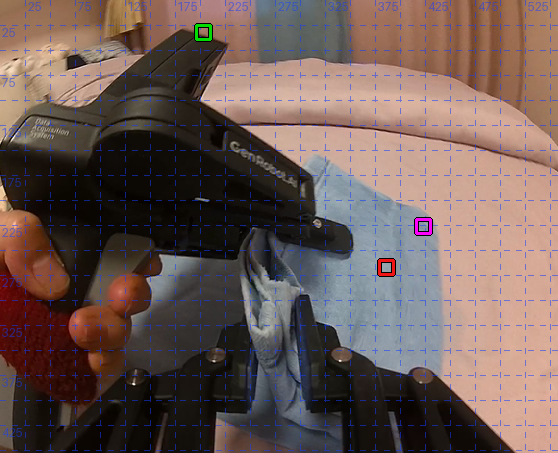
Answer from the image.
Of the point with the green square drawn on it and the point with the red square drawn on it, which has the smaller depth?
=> the point with the red square drawn on it
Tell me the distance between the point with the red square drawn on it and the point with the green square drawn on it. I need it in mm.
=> approx. 1584mm
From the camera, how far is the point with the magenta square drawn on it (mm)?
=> approx. 178mm
